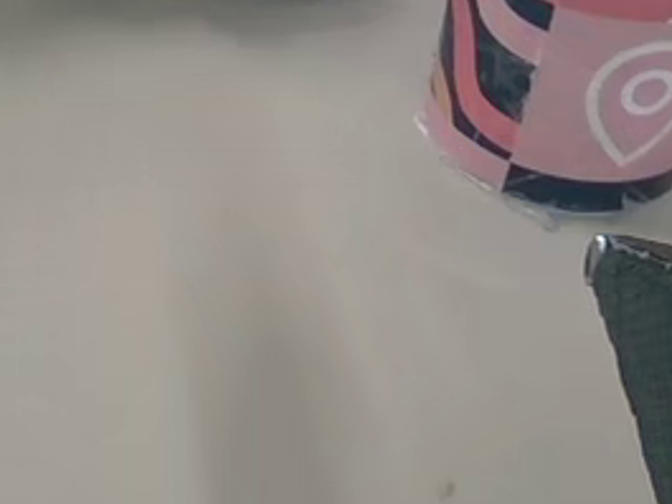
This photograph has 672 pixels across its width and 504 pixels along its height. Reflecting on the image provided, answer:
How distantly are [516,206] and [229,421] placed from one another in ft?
0.303

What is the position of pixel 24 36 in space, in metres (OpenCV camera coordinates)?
(-0.087, -0.060, 0.263)

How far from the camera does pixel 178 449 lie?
0.176 meters

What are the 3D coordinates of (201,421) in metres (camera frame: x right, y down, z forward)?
(-0.025, 0.031, 0.181)

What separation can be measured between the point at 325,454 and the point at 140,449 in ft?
0.108

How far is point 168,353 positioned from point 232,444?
0.078 feet

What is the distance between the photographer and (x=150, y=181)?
0.227 meters

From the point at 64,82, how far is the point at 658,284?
0.190 meters

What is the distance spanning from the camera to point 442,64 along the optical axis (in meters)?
0.244

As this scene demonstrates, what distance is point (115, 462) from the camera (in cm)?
17.1

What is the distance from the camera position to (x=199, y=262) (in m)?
0.210

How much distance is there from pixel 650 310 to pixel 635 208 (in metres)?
0.151

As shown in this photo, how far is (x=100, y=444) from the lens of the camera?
0.173 m

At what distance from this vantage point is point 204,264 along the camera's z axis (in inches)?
8.27

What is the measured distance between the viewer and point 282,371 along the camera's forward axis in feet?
0.632

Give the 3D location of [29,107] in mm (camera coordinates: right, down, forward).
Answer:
(-78, -36, 241)

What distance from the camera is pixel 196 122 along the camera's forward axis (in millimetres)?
246
